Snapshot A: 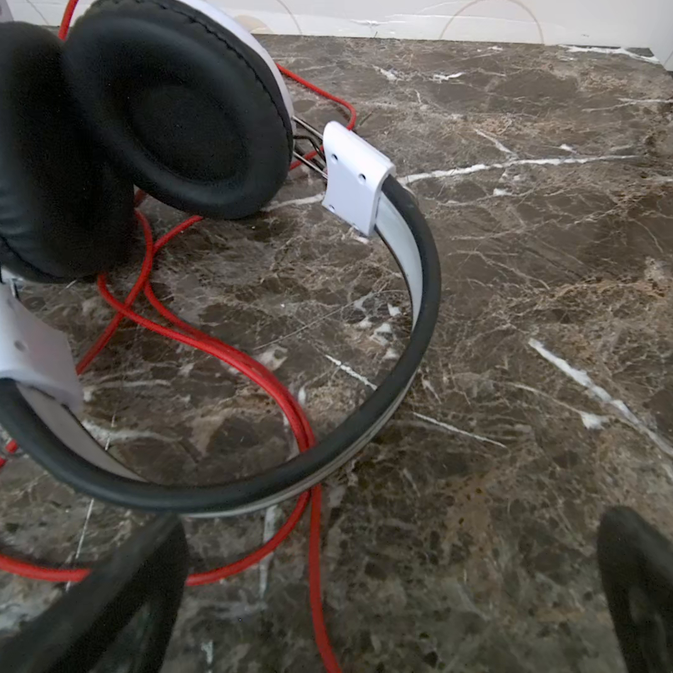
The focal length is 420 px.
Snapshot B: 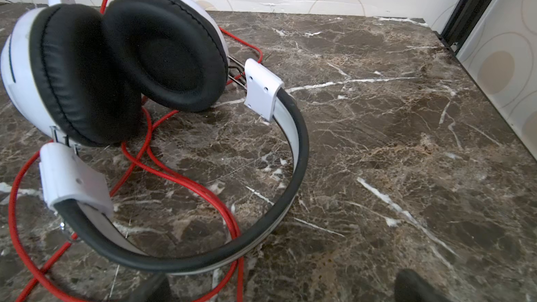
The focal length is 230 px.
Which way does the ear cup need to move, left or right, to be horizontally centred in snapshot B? right
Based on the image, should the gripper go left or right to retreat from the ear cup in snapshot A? right
